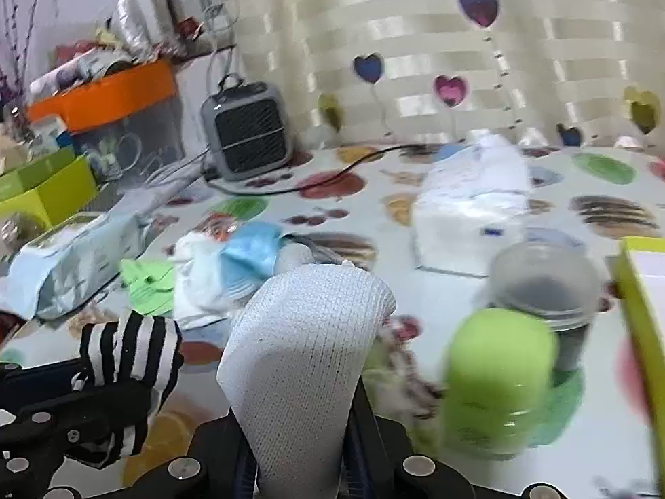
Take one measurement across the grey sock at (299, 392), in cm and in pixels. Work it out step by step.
Real span ≈ 3.4 cm
Opposite edges: (219, 368), (350, 408)
Apparent span = √((350 - 219)² + (408 - 368)²) = 137 px
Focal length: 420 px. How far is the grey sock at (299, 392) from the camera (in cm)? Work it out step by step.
Depth = focal length · real span / apparent span = 420 · 3.4 / 137 = 10.4 cm
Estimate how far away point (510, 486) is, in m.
0.164
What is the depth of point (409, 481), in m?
0.073
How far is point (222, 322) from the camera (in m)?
0.320
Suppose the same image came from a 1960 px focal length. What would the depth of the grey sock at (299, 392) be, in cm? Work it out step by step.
Depth = focal length · real span / apparent span = 1960 · 3.4 / 137 = 48.6 cm
